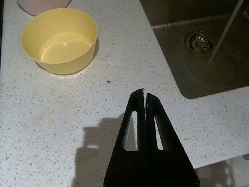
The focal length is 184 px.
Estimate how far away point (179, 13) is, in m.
0.670
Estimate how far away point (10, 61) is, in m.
0.331
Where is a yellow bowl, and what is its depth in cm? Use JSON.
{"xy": [59, 39], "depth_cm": 35.8}
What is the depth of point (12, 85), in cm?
30.5
